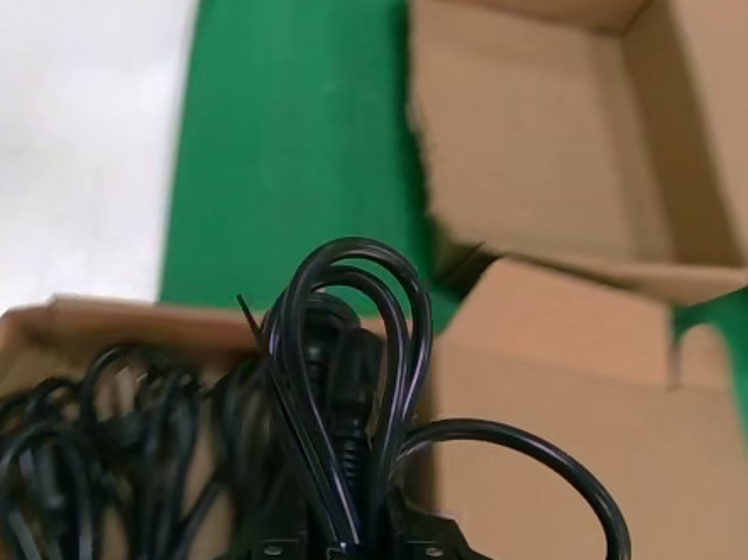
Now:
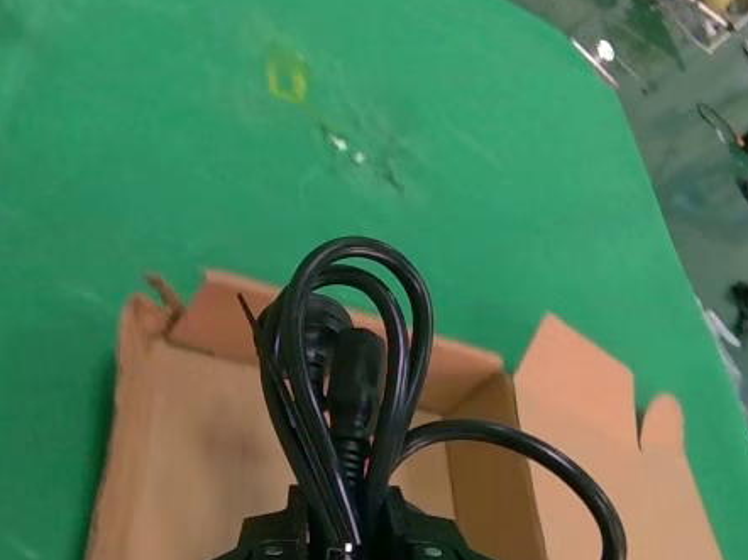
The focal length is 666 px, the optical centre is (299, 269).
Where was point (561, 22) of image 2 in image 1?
out of view
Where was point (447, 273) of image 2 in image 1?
out of view
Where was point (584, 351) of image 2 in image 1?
out of view
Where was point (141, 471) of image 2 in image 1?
[421, 58]
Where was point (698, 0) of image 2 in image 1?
out of view
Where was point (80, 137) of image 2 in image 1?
out of view
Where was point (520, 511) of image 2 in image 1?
[678, 68]
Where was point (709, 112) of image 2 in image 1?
out of view
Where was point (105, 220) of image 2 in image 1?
out of view
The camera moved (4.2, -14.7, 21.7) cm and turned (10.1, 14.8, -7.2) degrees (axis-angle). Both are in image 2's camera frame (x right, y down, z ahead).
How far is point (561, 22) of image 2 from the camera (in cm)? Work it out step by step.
Match in image 1: out of view, so can't triangulate
Depth by eye ~ 321.9 cm
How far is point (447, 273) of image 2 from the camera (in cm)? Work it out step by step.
Match in image 1: out of view, so can't triangulate
Depth by eye ~ 46.5 cm
